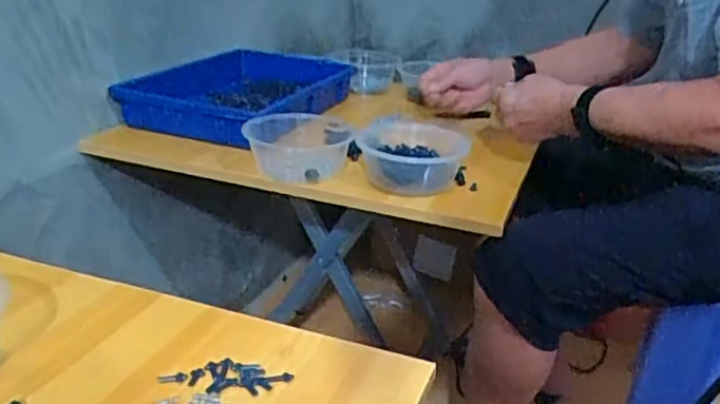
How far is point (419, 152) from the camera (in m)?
0.79
